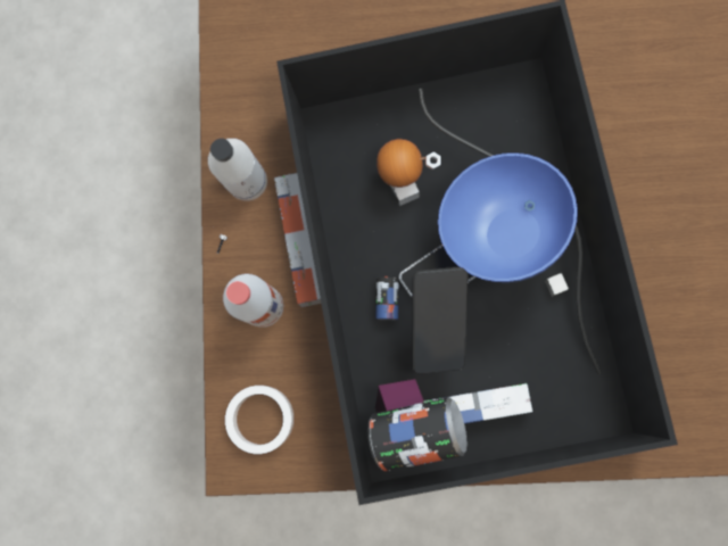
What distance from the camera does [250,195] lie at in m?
1.187

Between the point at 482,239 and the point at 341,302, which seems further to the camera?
the point at 341,302

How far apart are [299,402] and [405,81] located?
517 millimetres

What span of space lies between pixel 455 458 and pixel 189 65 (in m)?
1.293

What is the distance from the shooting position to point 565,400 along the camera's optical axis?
1.131 metres

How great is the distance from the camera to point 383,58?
1.105 meters

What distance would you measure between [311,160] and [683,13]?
625mm

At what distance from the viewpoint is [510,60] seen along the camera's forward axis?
1200 mm

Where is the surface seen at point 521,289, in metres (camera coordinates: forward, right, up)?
(1.160, 0.236, -0.025)

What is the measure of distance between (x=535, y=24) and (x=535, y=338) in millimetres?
450

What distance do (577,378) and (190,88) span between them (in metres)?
1.275

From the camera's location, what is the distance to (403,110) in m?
1.215

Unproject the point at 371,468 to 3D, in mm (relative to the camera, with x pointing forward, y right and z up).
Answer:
(1136, 11, -286)

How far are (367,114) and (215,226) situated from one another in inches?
11.69

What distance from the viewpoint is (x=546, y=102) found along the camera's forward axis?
1201mm

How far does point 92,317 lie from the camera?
1.886m

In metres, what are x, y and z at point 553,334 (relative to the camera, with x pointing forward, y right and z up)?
(1.147, 0.280, -0.092)

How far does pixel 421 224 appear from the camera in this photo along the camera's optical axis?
1.186 m

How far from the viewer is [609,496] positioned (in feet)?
5.710
